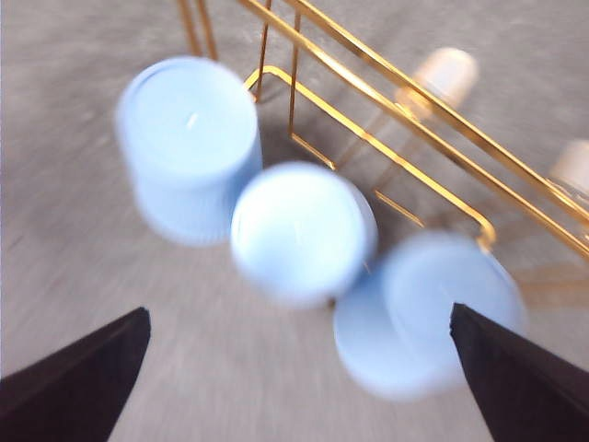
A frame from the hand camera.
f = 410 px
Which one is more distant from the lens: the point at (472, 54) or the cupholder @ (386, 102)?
point at (472, 54)

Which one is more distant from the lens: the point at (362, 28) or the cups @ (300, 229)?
point at (362, 28)

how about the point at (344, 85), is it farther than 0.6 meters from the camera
no

